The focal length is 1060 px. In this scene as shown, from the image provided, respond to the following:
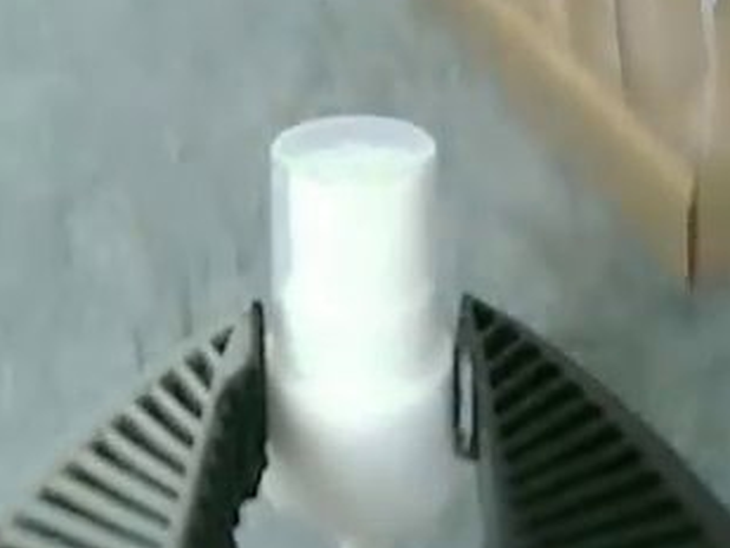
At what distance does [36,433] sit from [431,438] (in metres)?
0.217

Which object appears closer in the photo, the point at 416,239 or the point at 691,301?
the point at 416,239

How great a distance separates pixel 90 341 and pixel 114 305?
12mm

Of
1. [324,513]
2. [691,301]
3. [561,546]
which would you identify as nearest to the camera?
[561,546]

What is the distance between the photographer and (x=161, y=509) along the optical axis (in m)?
0.097

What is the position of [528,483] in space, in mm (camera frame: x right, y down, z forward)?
(15, 19, 97)

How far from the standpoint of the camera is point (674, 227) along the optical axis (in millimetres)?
276

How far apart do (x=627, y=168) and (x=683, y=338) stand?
4.8cm

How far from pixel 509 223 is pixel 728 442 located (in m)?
0.082

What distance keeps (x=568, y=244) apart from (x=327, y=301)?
0.597ft

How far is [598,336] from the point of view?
276mm

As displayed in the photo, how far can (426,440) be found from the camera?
0.126 metres

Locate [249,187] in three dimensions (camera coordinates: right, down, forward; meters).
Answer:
(-0.036, -0.027, 0.336)

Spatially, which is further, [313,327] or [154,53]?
[154,53]

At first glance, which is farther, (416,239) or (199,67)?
(199,67)

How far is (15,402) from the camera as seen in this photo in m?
0.324

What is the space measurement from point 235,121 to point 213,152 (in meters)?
0.013

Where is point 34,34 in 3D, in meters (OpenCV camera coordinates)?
(-0.122, -0.089, 0.392)

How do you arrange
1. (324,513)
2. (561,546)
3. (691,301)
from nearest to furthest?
(561,546), (324,513), (691,301)

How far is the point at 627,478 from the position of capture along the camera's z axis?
3.81 inches

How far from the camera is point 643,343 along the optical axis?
0.888 ft

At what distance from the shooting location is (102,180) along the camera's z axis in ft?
1.160

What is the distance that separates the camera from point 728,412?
0.259 m
